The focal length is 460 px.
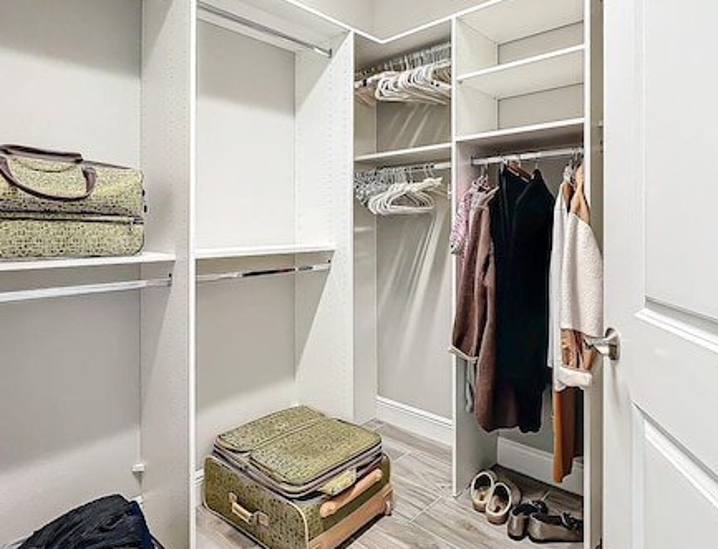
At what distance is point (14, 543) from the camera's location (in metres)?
1.64

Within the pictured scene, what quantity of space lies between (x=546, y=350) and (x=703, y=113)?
1.39m

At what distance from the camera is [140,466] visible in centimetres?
198

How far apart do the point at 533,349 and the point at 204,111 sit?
178cm

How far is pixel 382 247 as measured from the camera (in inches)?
111

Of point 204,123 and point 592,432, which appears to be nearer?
point 592,432

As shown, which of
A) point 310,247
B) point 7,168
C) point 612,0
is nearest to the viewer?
point 612,0

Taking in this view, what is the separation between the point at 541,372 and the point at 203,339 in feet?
4.94

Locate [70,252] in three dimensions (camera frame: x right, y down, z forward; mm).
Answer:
(-858, -73, 1430)

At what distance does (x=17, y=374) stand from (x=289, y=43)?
175 centimetres

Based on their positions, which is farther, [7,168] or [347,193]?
[347,193]

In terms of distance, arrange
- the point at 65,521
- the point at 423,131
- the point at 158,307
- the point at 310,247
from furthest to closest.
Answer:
the point at 423,131, the point at 310,247, the point at 158,307, the point at 65,521

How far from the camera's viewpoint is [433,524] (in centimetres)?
199

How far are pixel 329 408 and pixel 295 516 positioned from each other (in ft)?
2.29

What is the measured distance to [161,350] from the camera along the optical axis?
1800 mm

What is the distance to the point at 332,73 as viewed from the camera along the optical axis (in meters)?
2.22

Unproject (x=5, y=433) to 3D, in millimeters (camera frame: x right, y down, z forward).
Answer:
(-1169, 517, 1663)

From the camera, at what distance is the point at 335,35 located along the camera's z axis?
7.11 feet

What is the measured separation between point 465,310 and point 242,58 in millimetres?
1599

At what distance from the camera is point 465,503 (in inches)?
83.7

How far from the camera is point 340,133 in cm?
222

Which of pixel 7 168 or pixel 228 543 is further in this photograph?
pixel 228 543

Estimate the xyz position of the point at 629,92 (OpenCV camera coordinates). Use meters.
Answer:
(0.56, -0.38, 0.89)
